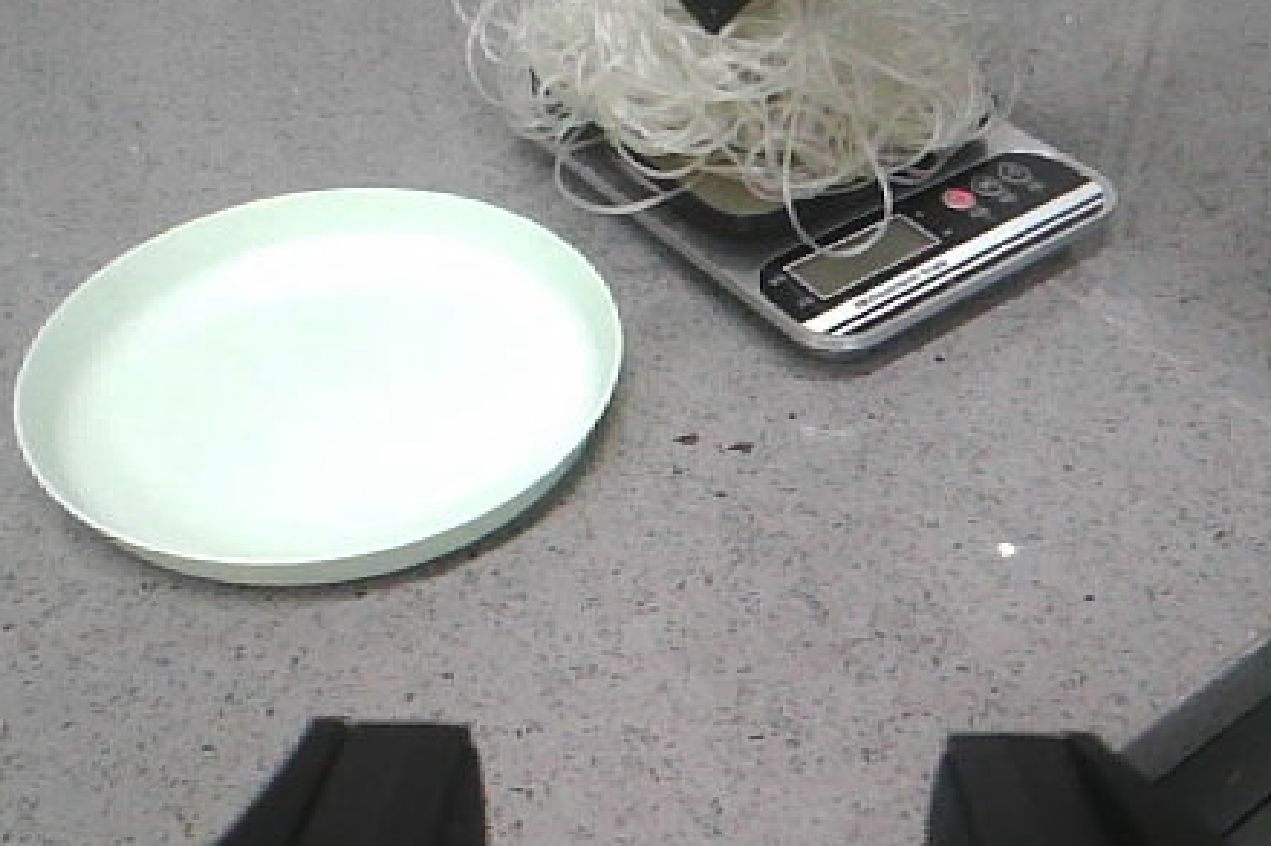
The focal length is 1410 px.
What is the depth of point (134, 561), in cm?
40.5
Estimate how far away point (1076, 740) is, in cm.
10.8
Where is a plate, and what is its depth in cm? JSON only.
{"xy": [313, 382], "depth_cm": 45.6}
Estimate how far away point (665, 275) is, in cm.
50.5
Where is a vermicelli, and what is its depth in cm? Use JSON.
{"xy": [714, 53], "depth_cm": 45.2}
